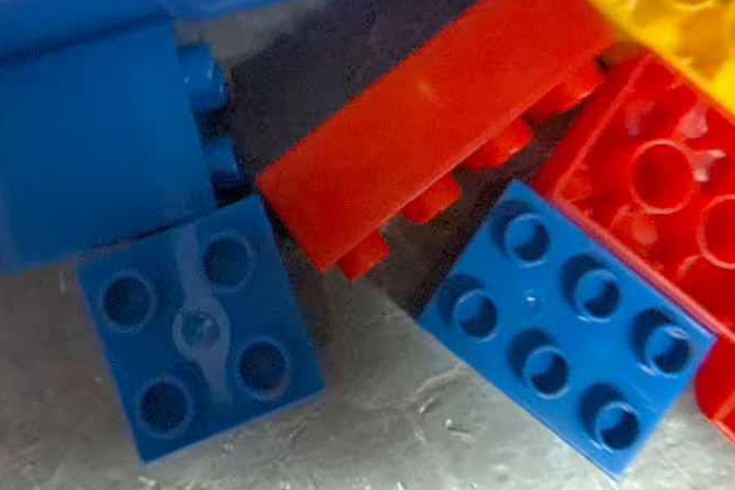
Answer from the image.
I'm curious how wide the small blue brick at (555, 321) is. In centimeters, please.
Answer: About 3.1 cm across.
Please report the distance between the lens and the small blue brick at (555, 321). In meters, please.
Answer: Close to 0.141 m.
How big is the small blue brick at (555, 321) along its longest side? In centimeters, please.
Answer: Approximately 4.8 cm.
